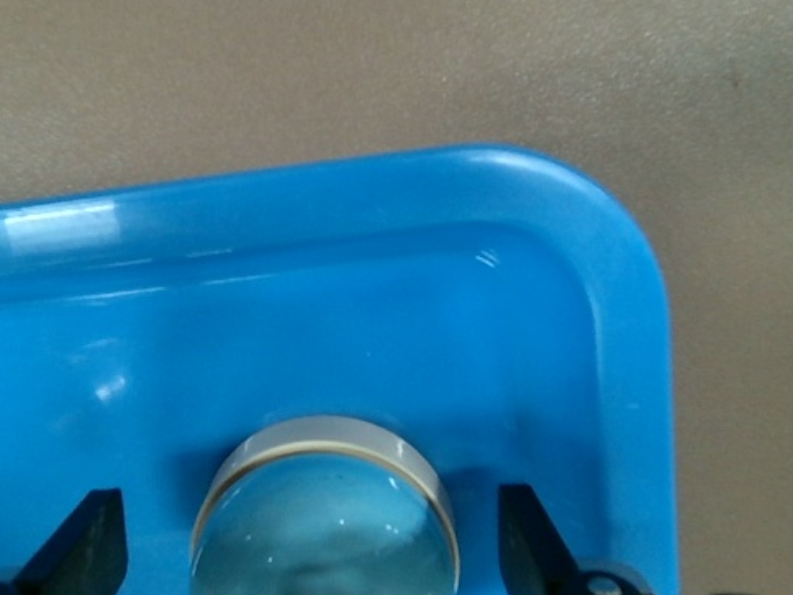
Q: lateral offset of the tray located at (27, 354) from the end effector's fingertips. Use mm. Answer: 70 mm to the left, roughly.
